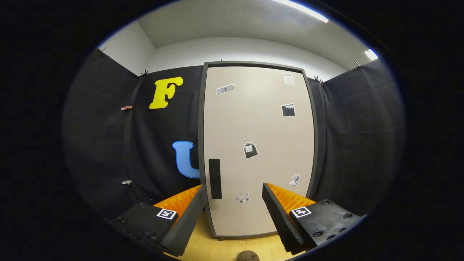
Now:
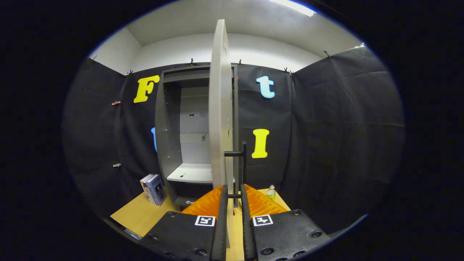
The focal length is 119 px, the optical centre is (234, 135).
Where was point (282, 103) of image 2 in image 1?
[318, 114]
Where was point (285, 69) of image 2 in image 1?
[316, 78]
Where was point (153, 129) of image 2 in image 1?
[175, 141]
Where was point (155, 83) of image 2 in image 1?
[177, 86]
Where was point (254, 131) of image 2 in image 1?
hidden
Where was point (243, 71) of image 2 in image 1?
hidden
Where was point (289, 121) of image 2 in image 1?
[324, 133]
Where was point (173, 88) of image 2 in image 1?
hidden
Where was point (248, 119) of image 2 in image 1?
hidden
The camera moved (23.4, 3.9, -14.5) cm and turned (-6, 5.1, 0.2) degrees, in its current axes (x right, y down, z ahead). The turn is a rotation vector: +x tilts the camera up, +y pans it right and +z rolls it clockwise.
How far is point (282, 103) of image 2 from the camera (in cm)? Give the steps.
Match in image 1: (318, 114)
Lens distortion: too large to triangulate
Estimated depth ≈ 111.0 cm
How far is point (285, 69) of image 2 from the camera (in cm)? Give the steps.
Match in image 1: (316, 78)
Lens distortion: too large to triangulate
Estimated depth ≈ 109.1 cm
